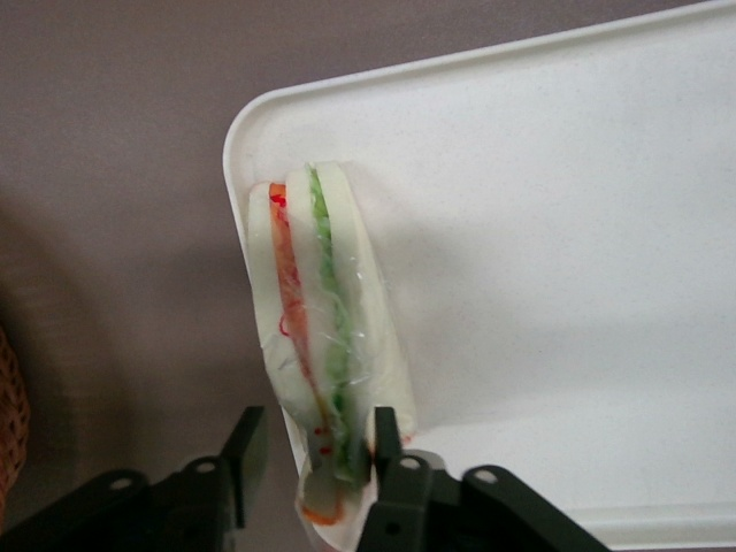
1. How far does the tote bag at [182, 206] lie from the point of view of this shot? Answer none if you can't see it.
none
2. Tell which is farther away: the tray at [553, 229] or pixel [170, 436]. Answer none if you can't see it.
pixel [170, 436]
